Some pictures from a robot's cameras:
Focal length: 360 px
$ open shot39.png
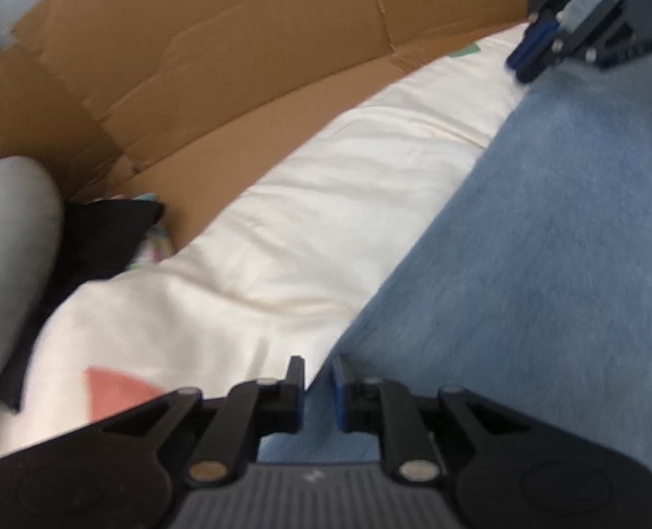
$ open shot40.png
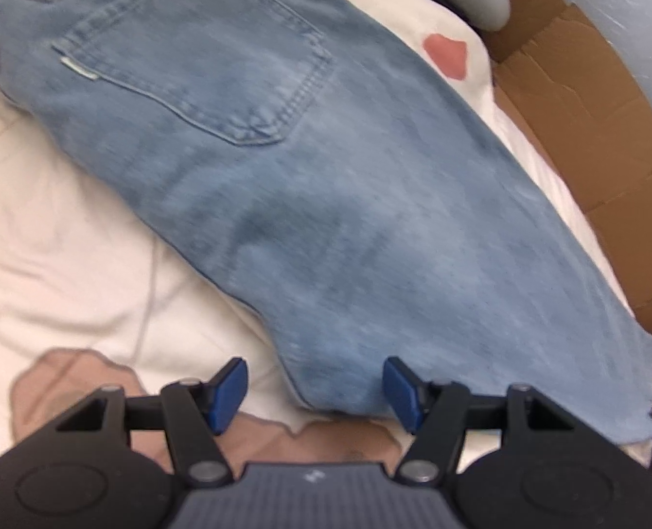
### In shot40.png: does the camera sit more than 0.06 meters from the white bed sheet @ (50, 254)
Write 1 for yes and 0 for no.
1

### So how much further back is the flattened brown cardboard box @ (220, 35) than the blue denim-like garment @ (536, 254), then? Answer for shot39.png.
It's 0.103 meters deeper.

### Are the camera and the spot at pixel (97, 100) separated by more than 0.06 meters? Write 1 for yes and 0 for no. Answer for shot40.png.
1

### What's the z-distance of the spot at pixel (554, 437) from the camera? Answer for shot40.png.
Approximately 0.060 meters.

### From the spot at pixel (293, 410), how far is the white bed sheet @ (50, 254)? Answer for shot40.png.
0.150 meters

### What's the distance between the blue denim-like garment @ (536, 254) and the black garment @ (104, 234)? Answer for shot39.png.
Close to 0.304 meters.

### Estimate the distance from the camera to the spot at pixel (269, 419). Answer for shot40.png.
Estimated at 0.169 meters.

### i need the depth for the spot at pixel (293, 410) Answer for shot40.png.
Looks like 0.175 meters.

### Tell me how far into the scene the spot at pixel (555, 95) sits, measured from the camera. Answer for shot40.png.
I'd say 0.424 meters.

